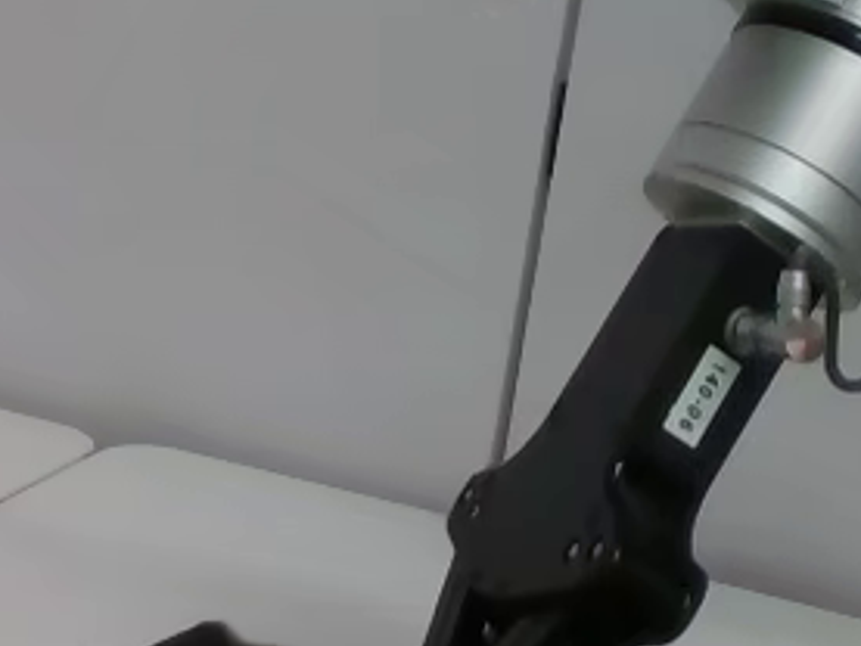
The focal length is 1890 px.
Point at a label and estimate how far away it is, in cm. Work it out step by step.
Position in the image: (707, 389)
Edge pixels: (677, 440), (727, 354)
Apparent span = sqrt((727 - 677)^2 + (440 - 354)^2) = 99 px
Physical span ≈ 2.4 cm
Distance from the camera = focal length * physical span / apparent span = 1890 * 2.4 / 99 = 45.8 cm
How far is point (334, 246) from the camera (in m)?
0.853
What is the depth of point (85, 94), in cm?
87.1
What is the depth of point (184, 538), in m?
0.777
